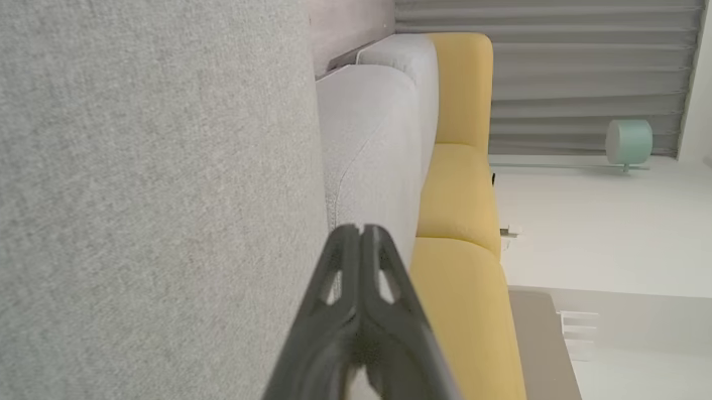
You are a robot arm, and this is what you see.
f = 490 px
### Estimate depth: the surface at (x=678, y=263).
The estimated depth of the surface at (x=678, y=263) from the camera is 215.9 centimeters.

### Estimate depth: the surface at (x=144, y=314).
The estimated depth of the surface at (x=144, y=314) from the camera is 16.3 centimeters.

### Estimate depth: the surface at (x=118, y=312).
The estimated depth of the surface at (x=118, y=312) from the camera is 15.1 centimeters.

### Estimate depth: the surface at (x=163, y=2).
The estimated depth of the surface at (x=163, y=2) from the camera is 16.9 centimeters.

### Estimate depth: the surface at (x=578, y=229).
The estimated depth of the surface at (x=578, y=229) from the camera is 253.1 centimeters.

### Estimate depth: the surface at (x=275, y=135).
The estimated depth of the surface at (x=275, y=135) from the camera is 27.4 centimeters.

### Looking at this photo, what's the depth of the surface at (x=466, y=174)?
The depth at the surface at (x=466, y=174) is 238.1 centimeters.

